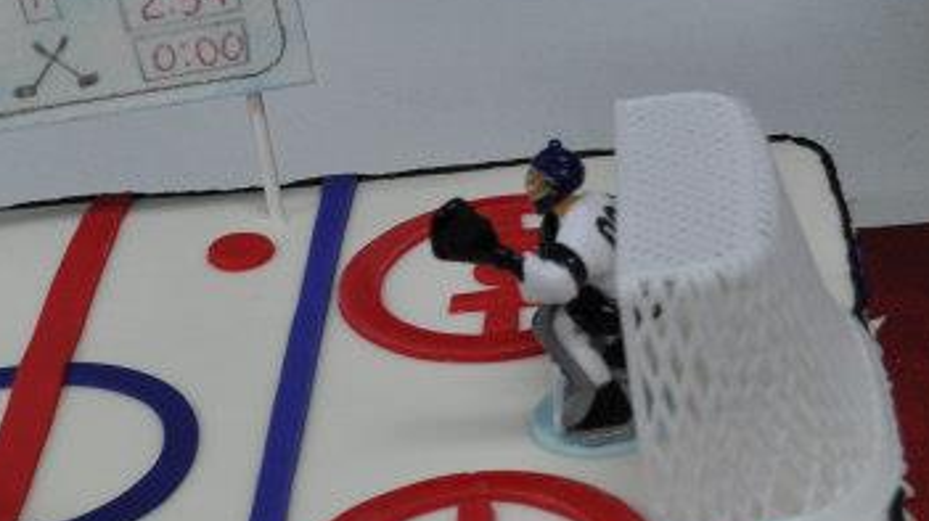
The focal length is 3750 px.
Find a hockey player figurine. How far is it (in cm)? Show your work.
Location: (559, 289)
Edges: (530, 162), (618, 440)
Size in the image = √((618 − 530)² + (440 − 162)²) = 292 px
Physical size ≈ 7.0 cm
Depth = focal length × physical size ÷ size in the image = 3750 × 7.0 ÷ 292 = 89.9 cm
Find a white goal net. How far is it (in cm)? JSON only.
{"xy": [739, 339], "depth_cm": 84.6}
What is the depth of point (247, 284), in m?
1.016
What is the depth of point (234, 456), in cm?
93.8
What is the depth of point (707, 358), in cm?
84.7
